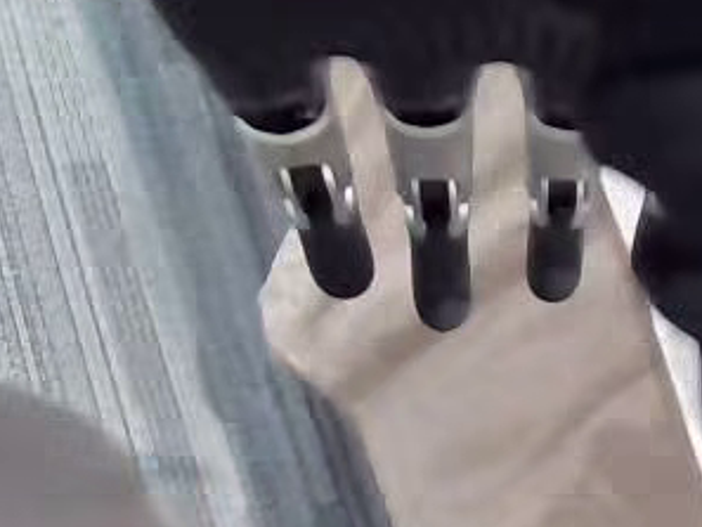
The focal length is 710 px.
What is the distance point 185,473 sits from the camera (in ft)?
1.979

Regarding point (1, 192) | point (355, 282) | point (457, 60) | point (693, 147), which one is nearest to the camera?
point (693, 147)

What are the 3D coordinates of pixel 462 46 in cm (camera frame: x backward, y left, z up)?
(-8.1, -1.2, 2.3)

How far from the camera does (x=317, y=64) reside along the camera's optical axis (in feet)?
0.325

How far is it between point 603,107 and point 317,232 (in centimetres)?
10.3

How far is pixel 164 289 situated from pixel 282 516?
8.89 inches

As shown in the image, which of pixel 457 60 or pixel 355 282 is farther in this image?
pixel 355 282

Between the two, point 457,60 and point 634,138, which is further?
point 457,60

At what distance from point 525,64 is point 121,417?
1.963 ft

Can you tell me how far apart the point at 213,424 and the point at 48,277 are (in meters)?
0.184

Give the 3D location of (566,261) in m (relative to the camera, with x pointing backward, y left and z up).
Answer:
(-0.162, -0.049, 0.001)

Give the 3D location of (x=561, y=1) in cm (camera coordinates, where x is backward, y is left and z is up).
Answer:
(-6.6, -1.9, 2.3)

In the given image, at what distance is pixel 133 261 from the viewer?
0.696 meters

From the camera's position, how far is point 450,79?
0.093m

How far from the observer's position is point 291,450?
62.0 cm

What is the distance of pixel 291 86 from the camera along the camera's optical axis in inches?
4.11

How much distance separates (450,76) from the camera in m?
0.092

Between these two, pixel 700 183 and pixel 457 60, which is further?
pixel 457 60

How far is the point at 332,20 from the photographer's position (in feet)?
0.281

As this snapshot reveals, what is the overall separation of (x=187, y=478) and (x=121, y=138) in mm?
332

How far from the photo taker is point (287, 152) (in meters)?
0.137

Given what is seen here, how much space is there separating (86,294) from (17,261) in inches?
2.34

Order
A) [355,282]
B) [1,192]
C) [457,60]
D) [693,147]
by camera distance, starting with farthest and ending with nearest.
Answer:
1. [1,192]
2. [355,282]
3. [457,60]
4. [693,147]
